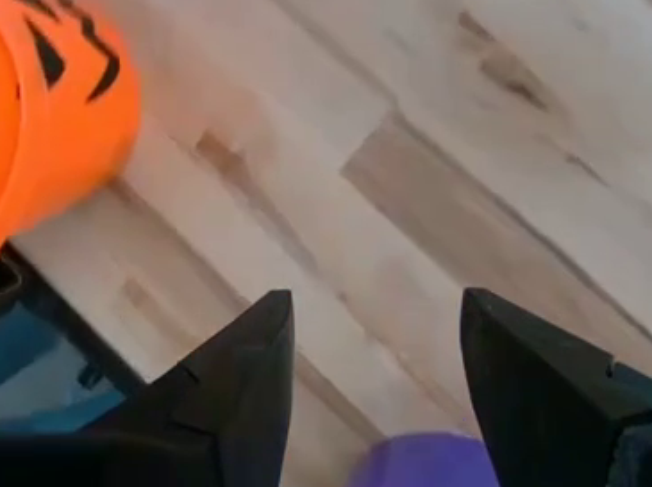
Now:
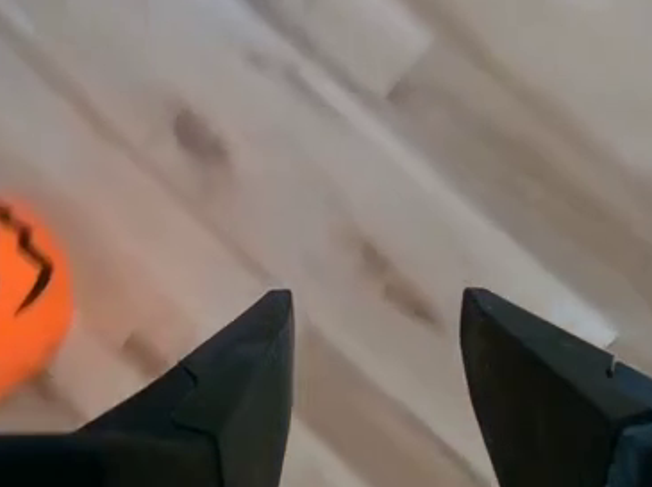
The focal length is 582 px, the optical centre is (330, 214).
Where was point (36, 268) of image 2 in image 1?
[103, 57]
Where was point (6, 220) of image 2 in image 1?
[68, 6]
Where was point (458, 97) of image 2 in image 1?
out of view
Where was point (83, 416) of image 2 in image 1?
[161, 219]
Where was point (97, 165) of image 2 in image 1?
out of view
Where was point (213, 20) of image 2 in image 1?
out of view
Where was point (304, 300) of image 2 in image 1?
[390, 83]
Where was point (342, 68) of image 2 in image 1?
out of view
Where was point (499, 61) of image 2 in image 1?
out of view
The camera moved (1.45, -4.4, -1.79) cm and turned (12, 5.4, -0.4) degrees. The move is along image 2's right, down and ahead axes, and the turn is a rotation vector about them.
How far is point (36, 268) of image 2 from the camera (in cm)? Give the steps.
Match in image 1: (103, 57)
Lens distortion: small
Without the rotation = (103, 57) rotated by (-12, -5.4, 0.4) degrees = (47, 177)
Disparity in y = 177 - 268 = -91 px
Pixels from centre = 177 - 214 = -37 px
Depth = (focal length × move down - pixels from centre × move ahead) / disparity = (582 × (-4.4) - (-37) × (-1.79)) / (-91) = (-2560.8 - 66.23) / (-91) = -2627.03 / (-91) = 28.9 cm
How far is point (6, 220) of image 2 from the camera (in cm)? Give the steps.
Match in image 1: (68, 6)
Lens distortion: small
Without the rotation = (68, 6) rotated by (-12, -5.4, 0.4) degrees = (16, 127)
Disparity in y = 127 - 220 = -93 px
Pixels from centre = 127 - 214 = -87 px
Depth = (focal length × move down - pixels from centre × move ahead) / disparity = (582 × (-4.4) - (-87) × (-1.79)) / (-93) = (-2560.8 - 155.73) / (-93) = -2716.53 / (-93) = 29.2 cm
